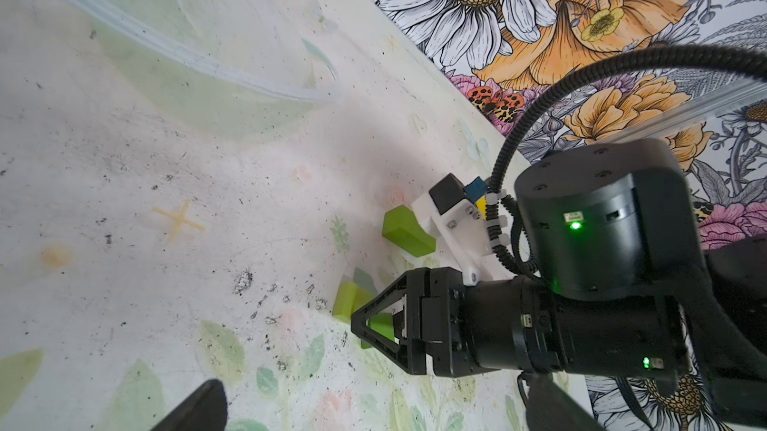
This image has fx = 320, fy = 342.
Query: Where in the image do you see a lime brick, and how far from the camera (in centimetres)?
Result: (405, 232), 35 centimeters
